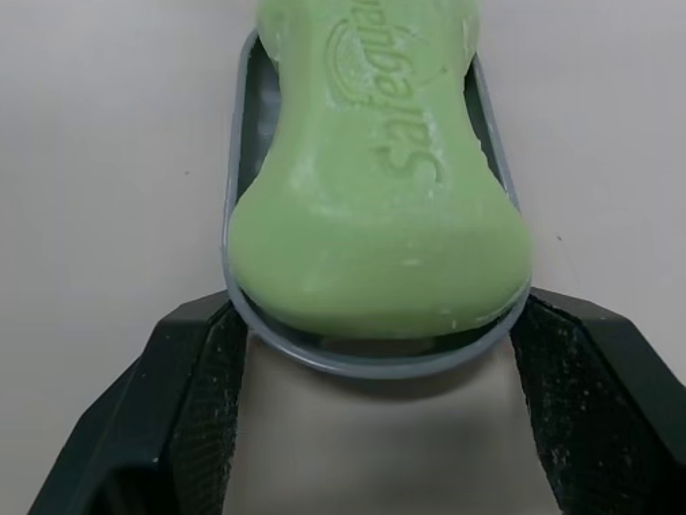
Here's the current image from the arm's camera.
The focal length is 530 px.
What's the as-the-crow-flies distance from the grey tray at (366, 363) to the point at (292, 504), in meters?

The estimated distance from the point at (292, 504) to the grey tray at (366, 363) is 0.027m.

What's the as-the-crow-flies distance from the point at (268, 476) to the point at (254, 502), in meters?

The estimated distance from the point at (254, 502) to the point at (268, 476) is 0.004m.

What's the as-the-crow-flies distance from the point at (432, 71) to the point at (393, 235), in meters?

The estimated distance from the point at (393, 235) to the point at (432, 71) is 0.035m.

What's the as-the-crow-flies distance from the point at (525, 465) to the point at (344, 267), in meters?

The estimated distance from the point at (344, 267) to the point at (525, 465) is 0.047m.

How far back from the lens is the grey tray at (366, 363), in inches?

The grey tray at (366, 363) appears at a camera distance of 3.3in.

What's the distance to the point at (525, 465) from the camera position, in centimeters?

From the viewpoint of this photo, the point at (525, 465) is 8.9cm away.

